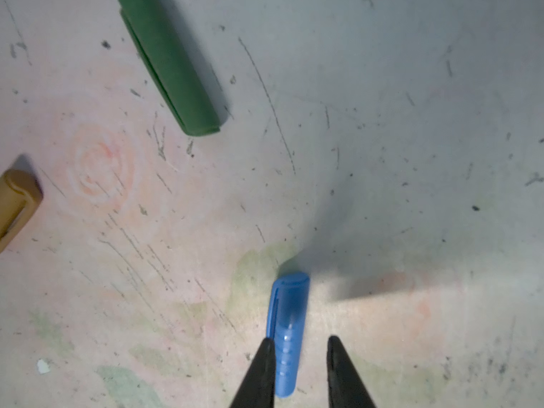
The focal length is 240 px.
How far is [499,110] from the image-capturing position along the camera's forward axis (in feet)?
0.25

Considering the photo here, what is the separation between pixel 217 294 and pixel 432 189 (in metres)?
0.11

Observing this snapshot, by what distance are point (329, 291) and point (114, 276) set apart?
4.48 inches

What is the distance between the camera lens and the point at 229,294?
0.399 ft

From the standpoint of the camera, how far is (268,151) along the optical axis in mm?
100

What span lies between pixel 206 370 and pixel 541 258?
0.17m

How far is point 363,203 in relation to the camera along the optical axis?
0.09 m

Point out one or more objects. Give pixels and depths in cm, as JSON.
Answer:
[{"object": "blue pen cap", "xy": [289, 306], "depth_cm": 10.6}]

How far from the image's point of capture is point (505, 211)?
0.08m

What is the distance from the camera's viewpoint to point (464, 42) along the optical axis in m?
0.07

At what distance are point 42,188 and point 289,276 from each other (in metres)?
0.13

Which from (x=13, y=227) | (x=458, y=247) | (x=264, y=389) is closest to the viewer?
(x=264, y=389)

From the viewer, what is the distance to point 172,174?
0.12m

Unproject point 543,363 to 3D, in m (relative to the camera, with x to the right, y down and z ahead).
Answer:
(0.116, 0.064, 0.088)

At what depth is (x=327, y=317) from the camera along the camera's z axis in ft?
0.36

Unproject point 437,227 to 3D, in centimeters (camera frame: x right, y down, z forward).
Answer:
(6.6, 0.9, 8.9)

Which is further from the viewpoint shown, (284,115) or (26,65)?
(26,65)
